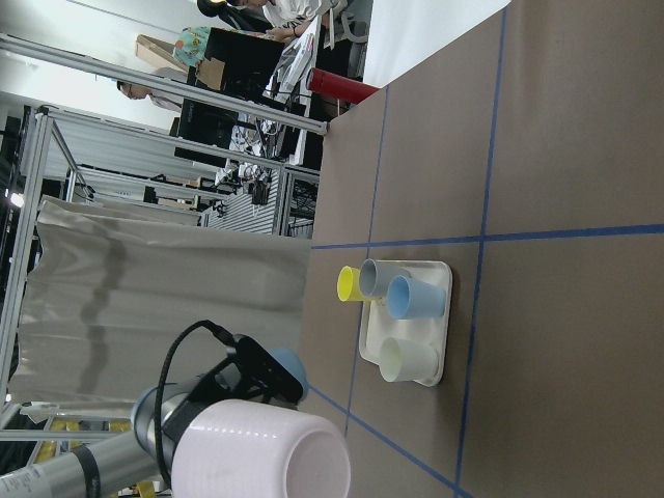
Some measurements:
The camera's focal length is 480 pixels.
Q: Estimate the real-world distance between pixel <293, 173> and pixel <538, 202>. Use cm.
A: Measured point to point, pixel <293, 173> and pixel <538, 202> are 155.0 centimeters apart.
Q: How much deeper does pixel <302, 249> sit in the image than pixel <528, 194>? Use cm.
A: Behind pixel <528, 194>, at a greater camera distance, sits pixel <302, 249>, by 139.2 centimeters.
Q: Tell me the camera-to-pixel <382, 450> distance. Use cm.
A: Measured from the camera, pixel <382, 450> is 95.9 centimeters away.
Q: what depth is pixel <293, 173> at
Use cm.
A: Pixel <293, 173> appears at a camera distance of 213.4 centimeters.
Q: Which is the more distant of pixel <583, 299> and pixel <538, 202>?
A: Of pixel <583, 299> and pixel <538, 202>, the camera is farther from pixel <538, 202>.
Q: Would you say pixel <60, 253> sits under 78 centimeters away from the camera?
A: No.
